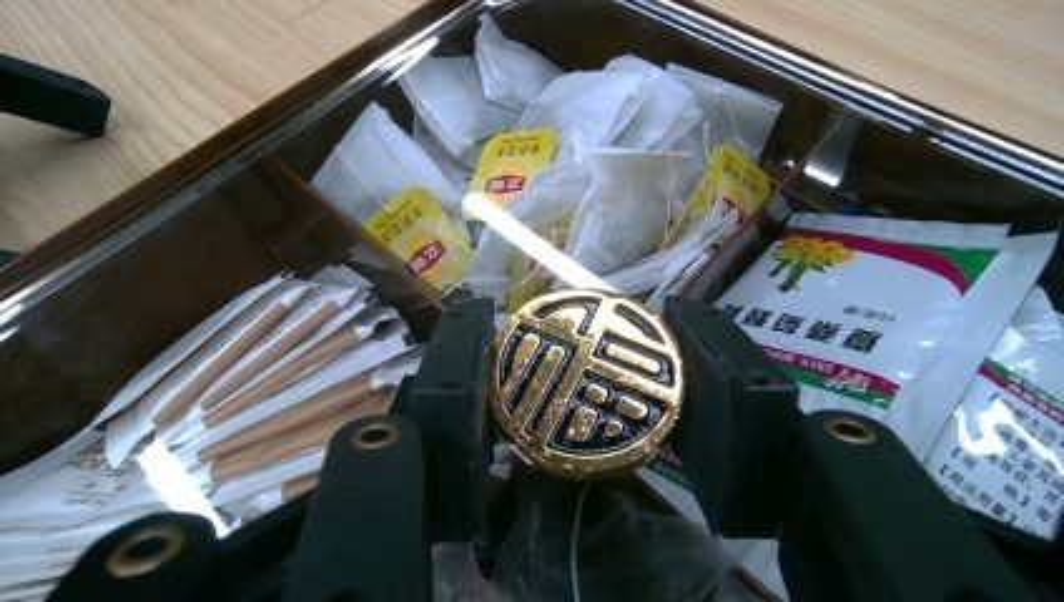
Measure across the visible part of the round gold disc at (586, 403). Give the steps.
Real span ≈ 3.1 cm
Endpoints: (581, 478), (595, 291)
Apparent span = √((595 − 581)² + (478 − 291)²) = 188 px
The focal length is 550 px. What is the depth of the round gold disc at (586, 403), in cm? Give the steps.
Distance = focal length × real span ÷ apparent span = 550 × 3.1 ÷ 188 = 9.1 cm
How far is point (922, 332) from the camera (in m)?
0.123
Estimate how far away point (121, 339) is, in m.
0.164
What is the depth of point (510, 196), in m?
0.159
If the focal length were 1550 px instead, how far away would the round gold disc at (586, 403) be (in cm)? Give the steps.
Distance = focal length × real span ÷ apparent span = 1550 × 3.1 ÷ 188 = 25.6 cm
